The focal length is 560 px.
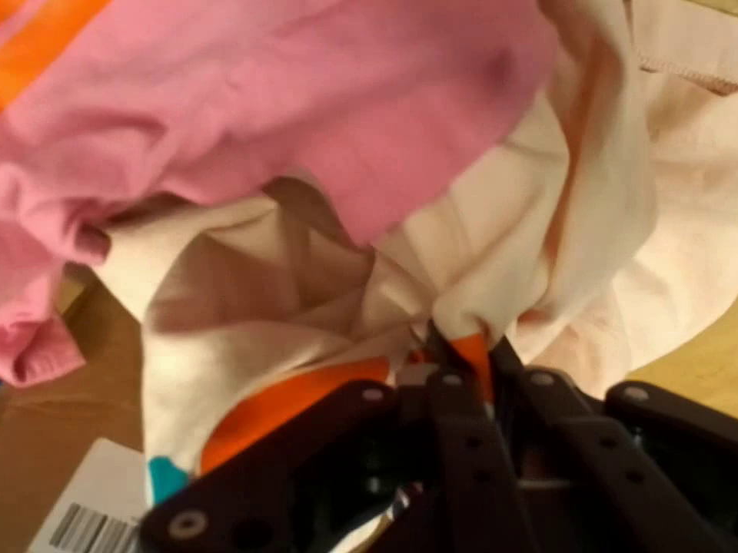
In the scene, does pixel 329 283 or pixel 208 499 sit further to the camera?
pixel 329 283

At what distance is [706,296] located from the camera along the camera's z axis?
20.7cm

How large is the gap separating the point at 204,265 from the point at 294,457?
0.076 metres

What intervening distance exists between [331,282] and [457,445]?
0.083 m

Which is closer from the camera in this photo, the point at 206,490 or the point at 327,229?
the point at 206,490

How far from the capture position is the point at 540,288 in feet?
0.521

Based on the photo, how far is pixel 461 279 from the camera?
15.0cm

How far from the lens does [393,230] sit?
6.13 inches

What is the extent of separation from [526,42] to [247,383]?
0.373 feet

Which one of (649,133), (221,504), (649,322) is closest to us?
(221,504)

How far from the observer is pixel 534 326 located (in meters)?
0.164

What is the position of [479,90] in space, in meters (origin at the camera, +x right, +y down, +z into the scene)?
(0.028, -0.048, 0.146)

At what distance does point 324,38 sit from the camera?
0.137 m

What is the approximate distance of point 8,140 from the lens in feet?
0.478

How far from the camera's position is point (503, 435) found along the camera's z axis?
0.139 meters

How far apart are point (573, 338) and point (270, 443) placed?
0.129 meters

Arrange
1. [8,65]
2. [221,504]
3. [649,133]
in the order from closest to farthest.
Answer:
[221,504] → [8,65] → [649,133]

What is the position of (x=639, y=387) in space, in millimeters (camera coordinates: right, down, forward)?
(59, 24, 123)

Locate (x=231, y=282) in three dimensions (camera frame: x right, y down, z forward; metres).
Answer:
(-0.039, 0.002, 0.161)

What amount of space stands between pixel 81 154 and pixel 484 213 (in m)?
0.106

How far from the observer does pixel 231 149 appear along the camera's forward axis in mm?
150

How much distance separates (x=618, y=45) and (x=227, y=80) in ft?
0.333
